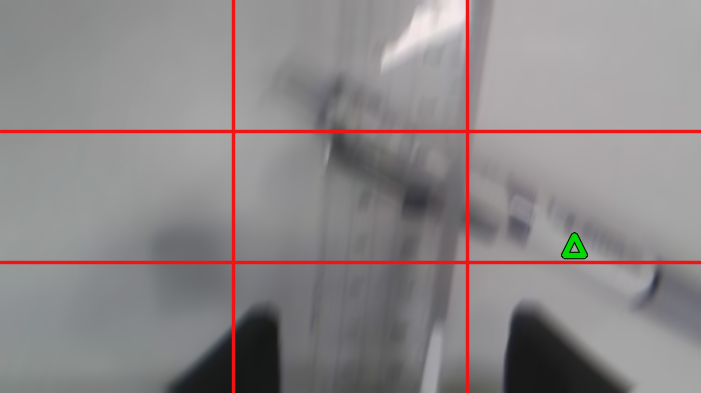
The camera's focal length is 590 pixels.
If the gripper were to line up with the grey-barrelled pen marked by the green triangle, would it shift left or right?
right
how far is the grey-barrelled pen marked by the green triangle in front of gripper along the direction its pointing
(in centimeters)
1.5
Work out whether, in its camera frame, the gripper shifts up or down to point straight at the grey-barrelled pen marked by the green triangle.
up
